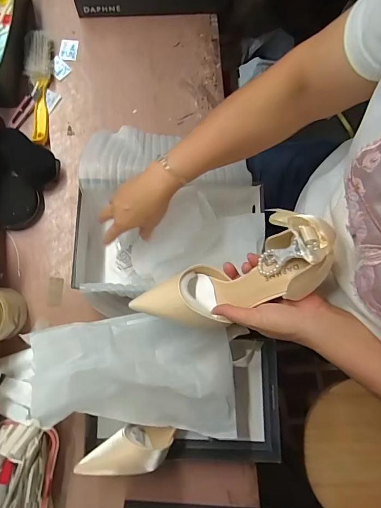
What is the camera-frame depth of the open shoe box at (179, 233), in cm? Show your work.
Edges: (75, 245), (264, 236)
Actual size across the line of sight ≈ 30.5 cm
Size in pixels = √((264 - 75)² + (245 - 236)²) = 189 px
Focal length ≈ 350 px
Depth = focal length × actual size / size in pixels = 350 × 30.5 / 189 = 56.5 cm
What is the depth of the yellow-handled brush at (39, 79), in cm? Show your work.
Edges: (39, 29), (39, 144)
Actual size across the line of sight ≈ 22.0 cm
Size in pixels = 144 - 29 = 115 px
Depth = focal length × actual size / size in pixels = 350 × 22.0 / 115 = 67.0 cm
